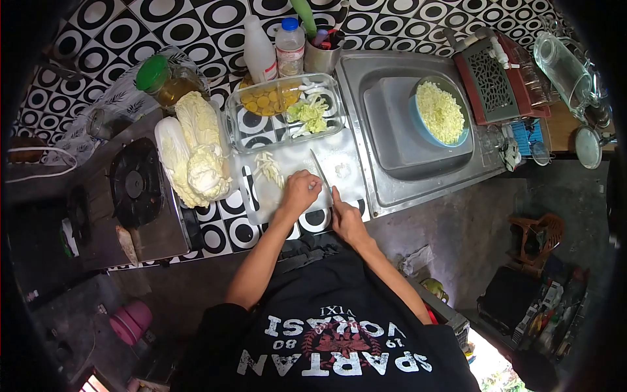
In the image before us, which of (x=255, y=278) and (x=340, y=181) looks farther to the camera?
(x=340, y=181)

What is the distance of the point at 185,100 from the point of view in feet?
1.099

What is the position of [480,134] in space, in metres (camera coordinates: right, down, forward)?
(0.655, -0.247, 0.559)

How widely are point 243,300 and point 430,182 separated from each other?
0.601 meters

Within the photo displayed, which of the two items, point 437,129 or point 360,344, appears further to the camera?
point 437,129

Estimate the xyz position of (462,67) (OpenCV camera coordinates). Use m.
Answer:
(0.562, -0.493, 0.486)

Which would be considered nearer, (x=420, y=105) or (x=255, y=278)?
(x=255, y=278)

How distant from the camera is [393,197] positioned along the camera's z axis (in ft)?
1.803

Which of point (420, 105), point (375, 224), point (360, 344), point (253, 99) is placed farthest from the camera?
point (375, 224)

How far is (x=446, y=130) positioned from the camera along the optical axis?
0.445 m

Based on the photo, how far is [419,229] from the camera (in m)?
1.398

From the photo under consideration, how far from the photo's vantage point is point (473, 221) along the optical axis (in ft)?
4.779

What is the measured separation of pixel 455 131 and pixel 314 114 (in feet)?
1.321

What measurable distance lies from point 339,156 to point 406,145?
19.3cm

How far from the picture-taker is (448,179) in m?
0.559

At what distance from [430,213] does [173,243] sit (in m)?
1.600

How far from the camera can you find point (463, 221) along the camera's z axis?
1.439 meters

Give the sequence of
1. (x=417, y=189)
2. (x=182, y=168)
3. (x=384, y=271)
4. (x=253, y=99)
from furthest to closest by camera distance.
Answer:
(x=417, y=189), (x=253, y=99), (x=384, y=271), (x=182, y=168)

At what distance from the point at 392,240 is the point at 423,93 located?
1191mm

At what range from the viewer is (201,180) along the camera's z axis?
328 millimetres

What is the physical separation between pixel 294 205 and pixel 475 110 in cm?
74.6

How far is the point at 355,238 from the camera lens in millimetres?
438

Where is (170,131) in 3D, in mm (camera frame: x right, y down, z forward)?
(-303, -138, 329)
